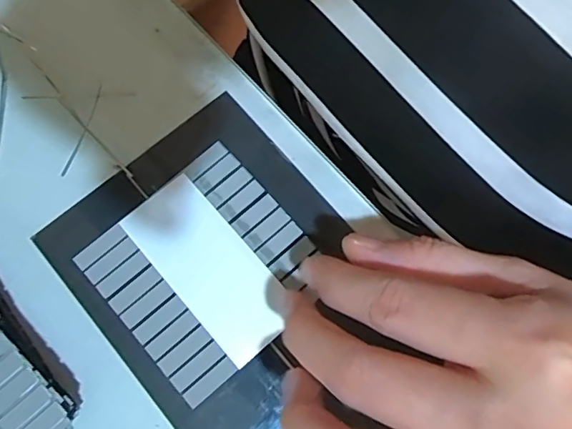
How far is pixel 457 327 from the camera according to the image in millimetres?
140

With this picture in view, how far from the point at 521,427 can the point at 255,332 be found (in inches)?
4.20

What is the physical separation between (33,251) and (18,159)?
0.136ft

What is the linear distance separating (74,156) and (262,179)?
0.083 m

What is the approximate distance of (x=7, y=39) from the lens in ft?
0.778

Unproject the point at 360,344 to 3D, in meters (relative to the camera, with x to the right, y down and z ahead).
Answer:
(0.021, 0.037, 0.147)

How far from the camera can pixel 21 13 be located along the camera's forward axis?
9.54 inches

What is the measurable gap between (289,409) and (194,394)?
0.060 m

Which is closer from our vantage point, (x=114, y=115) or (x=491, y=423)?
(x=491, y=423)

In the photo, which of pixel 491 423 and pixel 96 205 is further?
pixel 96 205

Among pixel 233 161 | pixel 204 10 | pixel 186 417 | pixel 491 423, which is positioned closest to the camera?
pixel 491 423

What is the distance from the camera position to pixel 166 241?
0.216 meters

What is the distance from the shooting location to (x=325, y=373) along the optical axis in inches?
5.83

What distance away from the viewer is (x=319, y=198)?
0.227m

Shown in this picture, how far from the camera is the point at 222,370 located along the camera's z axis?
205 mm

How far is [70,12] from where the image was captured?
24.4 cm

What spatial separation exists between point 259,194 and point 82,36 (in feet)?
0.370

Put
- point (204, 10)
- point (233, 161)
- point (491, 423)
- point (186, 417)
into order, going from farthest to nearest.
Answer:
point (204, 10) > point (233, 161) > point (186, 417) > point (491, 423)

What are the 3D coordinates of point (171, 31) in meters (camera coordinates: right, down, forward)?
(-0.054, -0.087, 0.245)

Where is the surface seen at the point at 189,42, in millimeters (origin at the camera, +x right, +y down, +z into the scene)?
(-46, -81, 243)

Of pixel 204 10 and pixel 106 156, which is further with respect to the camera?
pixel 204 10

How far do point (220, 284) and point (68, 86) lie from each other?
0.114m

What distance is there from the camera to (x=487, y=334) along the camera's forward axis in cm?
13.6
